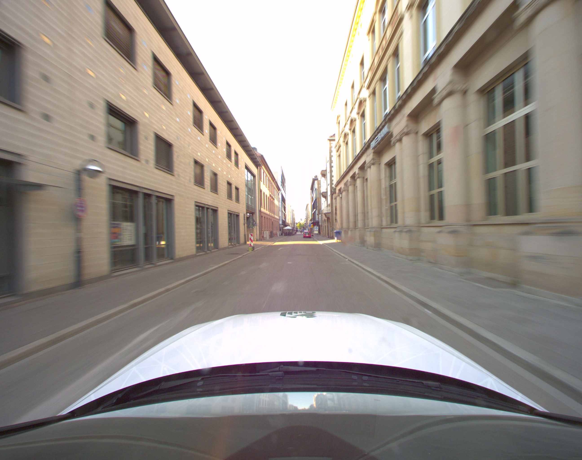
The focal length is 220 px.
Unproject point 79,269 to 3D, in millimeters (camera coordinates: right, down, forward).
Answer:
(-6214, 1156, 6288)

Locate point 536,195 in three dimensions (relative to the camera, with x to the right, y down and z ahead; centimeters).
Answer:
(492, -66, 444)

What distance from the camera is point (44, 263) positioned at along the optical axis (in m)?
5.45

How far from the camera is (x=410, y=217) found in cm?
976

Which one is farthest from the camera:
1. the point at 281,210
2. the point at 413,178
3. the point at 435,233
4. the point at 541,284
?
the point at 281,210

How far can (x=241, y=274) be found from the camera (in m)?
8.05

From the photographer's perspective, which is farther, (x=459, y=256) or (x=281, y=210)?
(x=281, y=210)

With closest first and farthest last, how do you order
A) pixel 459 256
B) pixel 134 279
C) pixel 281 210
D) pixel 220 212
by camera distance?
pixel 459 256
pixel 134 279
pixel 220 212
pixel 281 210

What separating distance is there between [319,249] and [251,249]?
5.61 metres

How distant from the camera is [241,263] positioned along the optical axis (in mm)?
11390

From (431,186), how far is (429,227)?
1803 mm

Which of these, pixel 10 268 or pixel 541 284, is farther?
pixel 10 268

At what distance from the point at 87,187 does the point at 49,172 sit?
99cm

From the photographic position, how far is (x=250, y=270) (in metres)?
8.71

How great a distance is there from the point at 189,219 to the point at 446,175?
489 inches

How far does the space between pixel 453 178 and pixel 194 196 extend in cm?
1290

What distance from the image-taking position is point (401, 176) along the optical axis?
10.5m

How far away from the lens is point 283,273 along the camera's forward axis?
775 cm

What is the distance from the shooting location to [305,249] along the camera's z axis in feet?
57.6

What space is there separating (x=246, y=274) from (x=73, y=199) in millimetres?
5473

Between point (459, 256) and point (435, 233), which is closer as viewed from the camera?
point (459, 256)

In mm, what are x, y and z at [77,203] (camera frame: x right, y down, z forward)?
(-6328, -720, 6333)

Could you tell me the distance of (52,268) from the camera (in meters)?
5.63
